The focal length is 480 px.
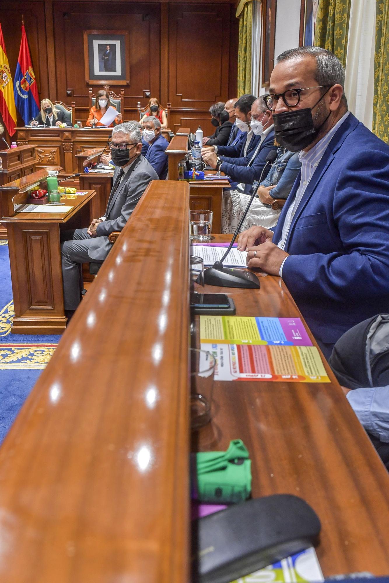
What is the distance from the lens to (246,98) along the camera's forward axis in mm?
5516

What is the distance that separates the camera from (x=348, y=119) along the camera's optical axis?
1.68m

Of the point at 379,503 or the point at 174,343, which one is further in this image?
the point at 379,503

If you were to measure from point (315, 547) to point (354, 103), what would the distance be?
3253 mm

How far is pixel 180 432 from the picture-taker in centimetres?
43

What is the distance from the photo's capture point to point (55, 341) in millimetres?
3197

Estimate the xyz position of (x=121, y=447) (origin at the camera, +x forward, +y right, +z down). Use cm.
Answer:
(39, -6, 13)

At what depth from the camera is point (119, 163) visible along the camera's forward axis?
143 inches

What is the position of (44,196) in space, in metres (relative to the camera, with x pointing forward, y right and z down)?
(3.70, -1.15, -0.73)

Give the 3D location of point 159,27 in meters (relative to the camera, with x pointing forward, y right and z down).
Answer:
(9.90, -0.73, -5.42)

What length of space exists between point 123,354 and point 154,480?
18 cm

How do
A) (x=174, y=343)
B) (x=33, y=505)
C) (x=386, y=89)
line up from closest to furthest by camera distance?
(x=33, y=505) → (x=174, y=343) → (x=386, y=89)

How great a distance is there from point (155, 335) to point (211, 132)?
10499 mm

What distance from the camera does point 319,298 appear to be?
62.7 inches

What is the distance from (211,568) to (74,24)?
11234 millimetres

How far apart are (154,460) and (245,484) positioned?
33 cm

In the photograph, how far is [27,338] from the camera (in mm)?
3225

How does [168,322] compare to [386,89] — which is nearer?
[168,322]

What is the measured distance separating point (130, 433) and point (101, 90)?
9.85m

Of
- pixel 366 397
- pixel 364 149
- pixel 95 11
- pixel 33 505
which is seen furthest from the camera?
pixel 95 11

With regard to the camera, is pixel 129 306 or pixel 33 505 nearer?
pixel 33 505

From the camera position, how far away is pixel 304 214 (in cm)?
166

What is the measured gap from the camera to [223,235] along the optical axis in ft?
7.30
